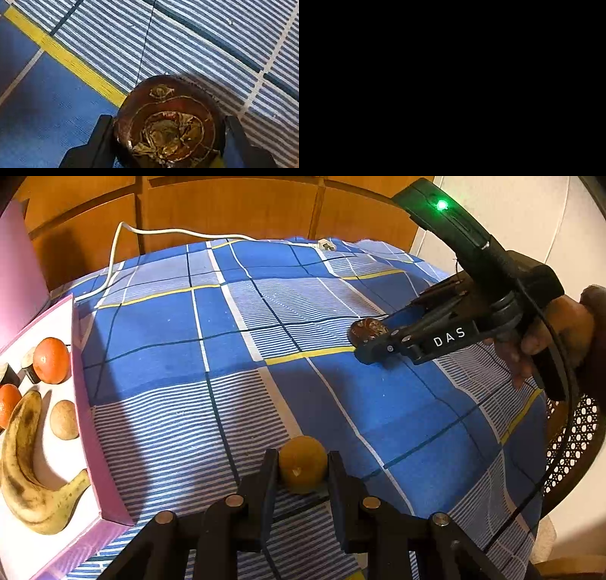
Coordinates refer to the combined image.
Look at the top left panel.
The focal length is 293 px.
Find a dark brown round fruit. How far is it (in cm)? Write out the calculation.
Location: (169, 134)
Edges: (122, 104), (216, 158)
Size in pixels = sqrt((216 - 122)**2 + (158 - 104)**2) = 108 px
Actual size ~ 4.1 cm
Distance = focal length * actual size / size in pixels = 293 * 4.1 / 108 = 11.1 cm
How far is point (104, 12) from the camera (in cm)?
14.2
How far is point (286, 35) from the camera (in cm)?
14.0
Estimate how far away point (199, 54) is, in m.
0.136
